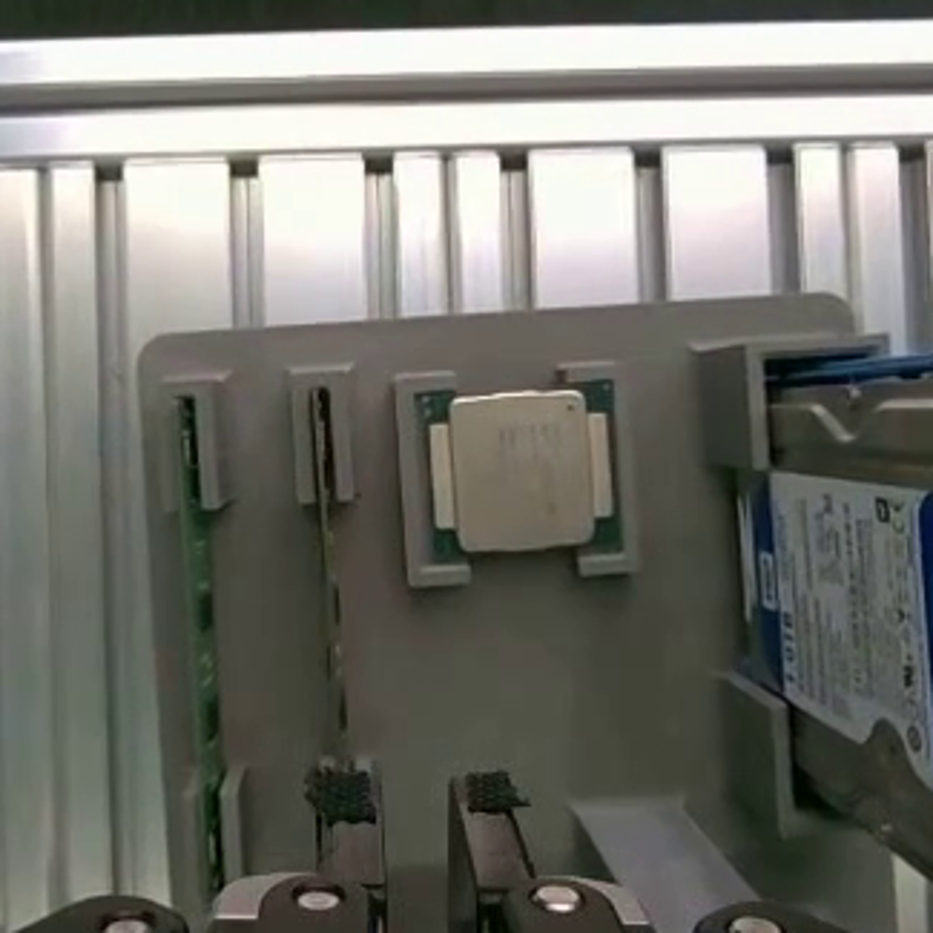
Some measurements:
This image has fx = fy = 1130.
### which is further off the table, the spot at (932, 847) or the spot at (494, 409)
The spot at (932, 847) is higher.

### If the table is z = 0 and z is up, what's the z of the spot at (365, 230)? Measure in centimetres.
Its height is 0.0 cm.

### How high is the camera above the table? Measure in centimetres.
The camera is at 33.1 cm.

